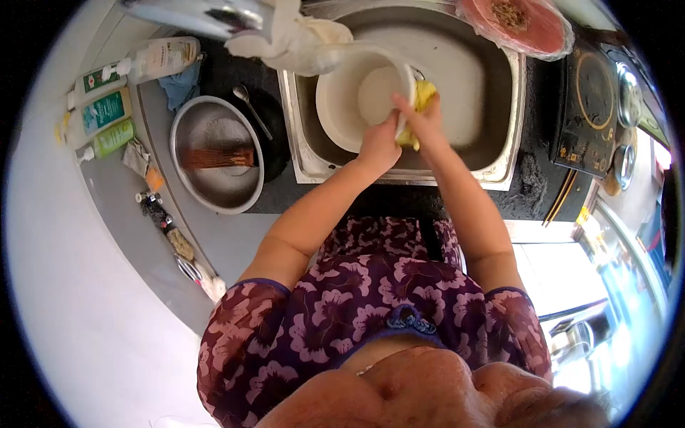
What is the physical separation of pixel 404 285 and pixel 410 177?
0.276 metres

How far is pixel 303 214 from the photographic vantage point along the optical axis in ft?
1.176

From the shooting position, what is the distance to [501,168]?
39.6cm

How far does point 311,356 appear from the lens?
17.4 cm

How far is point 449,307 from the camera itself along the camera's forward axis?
0.204 metres

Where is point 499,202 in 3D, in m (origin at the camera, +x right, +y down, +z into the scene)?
(0.386, -0.040, 0.449)

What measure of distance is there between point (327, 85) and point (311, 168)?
19.8 cm

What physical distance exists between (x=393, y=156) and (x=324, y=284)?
243mm

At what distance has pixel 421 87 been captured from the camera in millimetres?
340

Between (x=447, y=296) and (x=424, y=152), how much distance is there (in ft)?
0.741

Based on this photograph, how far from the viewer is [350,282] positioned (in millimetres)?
248

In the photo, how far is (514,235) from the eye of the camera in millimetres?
1251

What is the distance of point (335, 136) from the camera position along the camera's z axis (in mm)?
457

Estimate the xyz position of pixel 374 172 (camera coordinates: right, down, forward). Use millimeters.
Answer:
(51, -79, 367)

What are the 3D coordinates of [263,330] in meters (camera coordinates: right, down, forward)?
(-0.076, 0.105, 0.178)

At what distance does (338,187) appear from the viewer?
0.370m

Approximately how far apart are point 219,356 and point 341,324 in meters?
0.124
